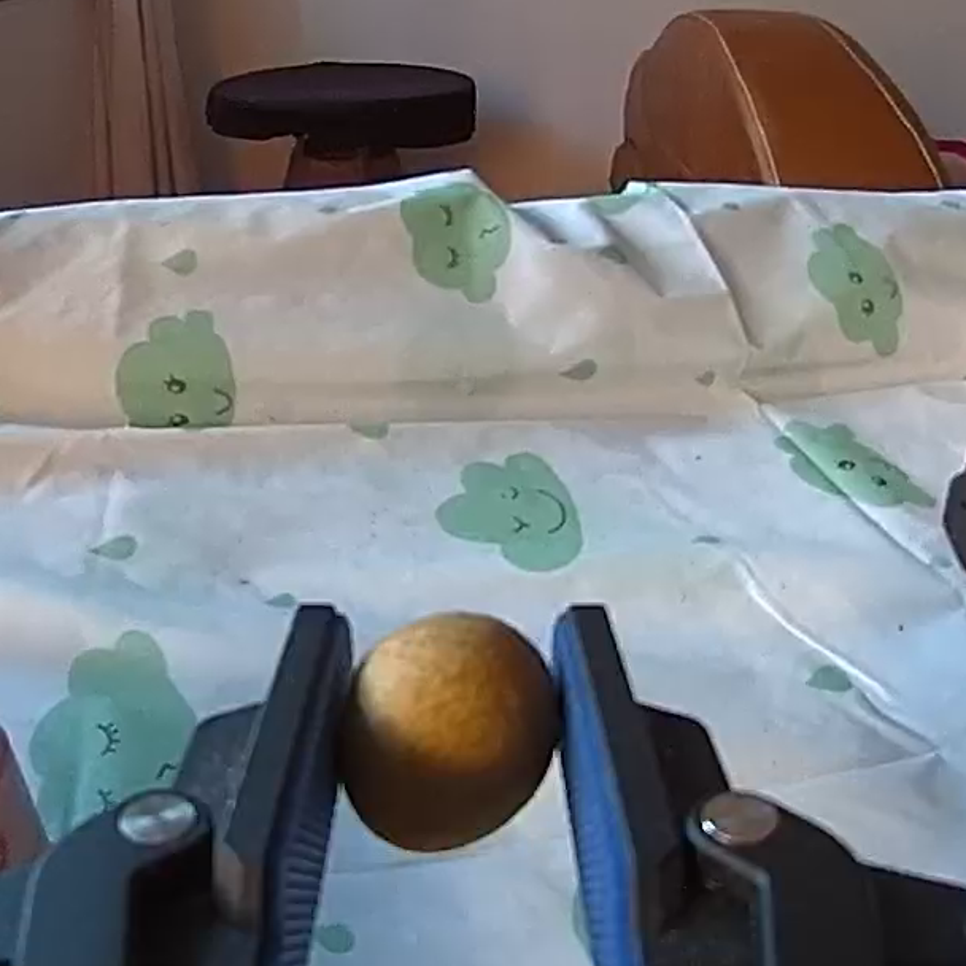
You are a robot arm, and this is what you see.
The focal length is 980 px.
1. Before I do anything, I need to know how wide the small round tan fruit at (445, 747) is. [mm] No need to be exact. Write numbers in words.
Twenty-three millimetres
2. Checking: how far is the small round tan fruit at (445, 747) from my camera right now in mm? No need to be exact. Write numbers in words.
Ninety-eight millimetres
